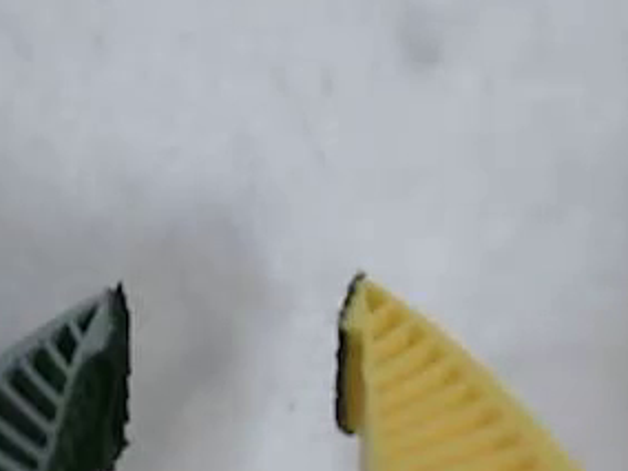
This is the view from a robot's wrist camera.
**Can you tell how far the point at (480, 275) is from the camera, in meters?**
I'd say 0.157 m.

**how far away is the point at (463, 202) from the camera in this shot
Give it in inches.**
About 6.2 in.

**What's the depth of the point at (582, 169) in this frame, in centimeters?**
16.0 cm, roughly.

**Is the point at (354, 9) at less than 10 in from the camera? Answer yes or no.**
Yes

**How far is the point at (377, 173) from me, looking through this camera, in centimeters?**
It's roughly 15.6 cm from the lens.

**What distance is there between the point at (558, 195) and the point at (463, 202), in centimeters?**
My estimate is 1.5 cm.

